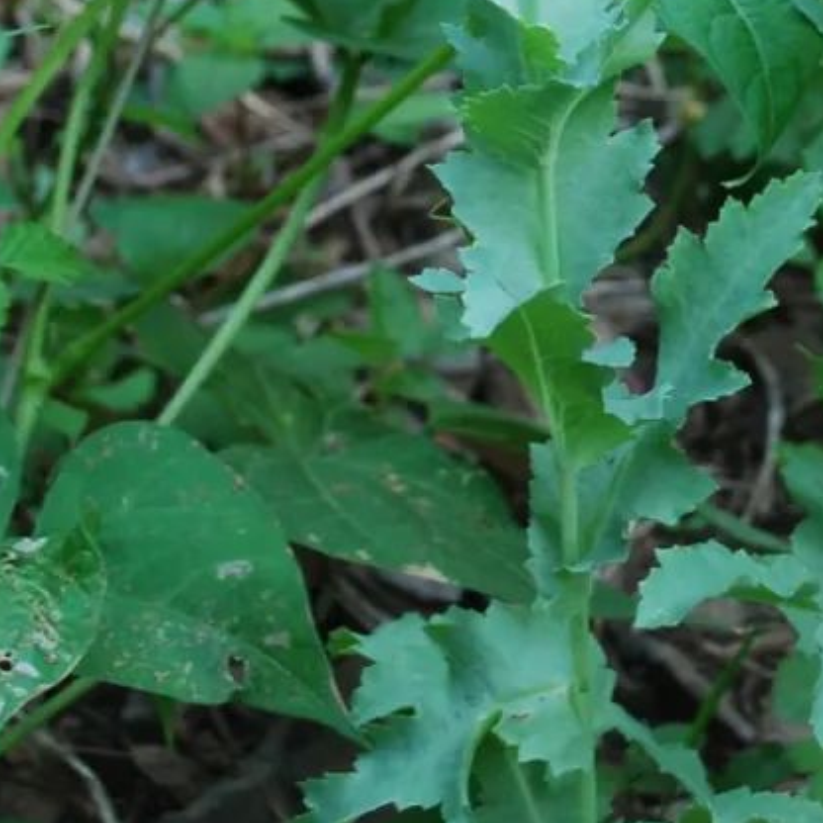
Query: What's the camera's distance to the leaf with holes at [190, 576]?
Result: 110.0 centimeters
